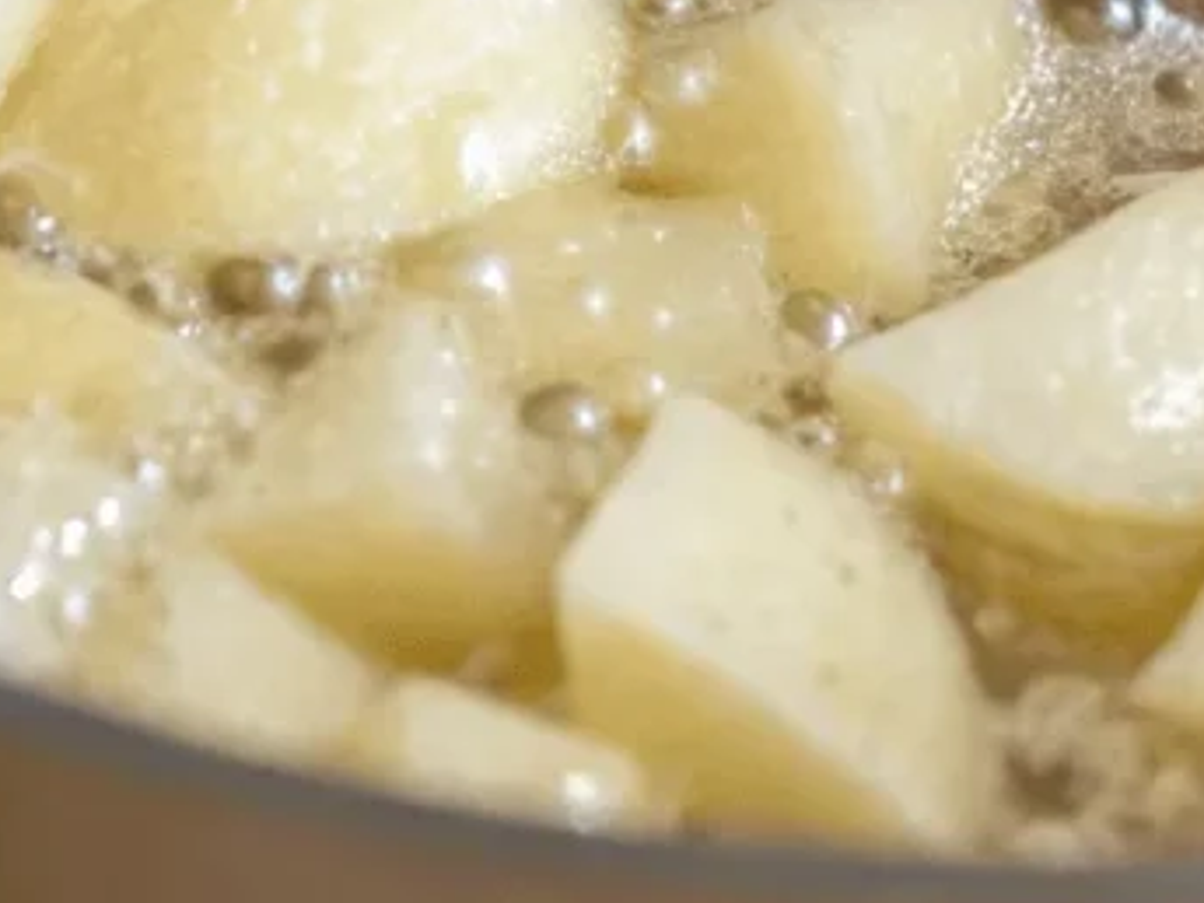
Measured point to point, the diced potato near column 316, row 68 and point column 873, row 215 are 3.6cm apart.
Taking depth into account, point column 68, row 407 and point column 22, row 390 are 0.3cm apart.
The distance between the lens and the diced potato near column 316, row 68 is 35.5cm.
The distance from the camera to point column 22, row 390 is 34.0cm.
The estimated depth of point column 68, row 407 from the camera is 33.9cm.
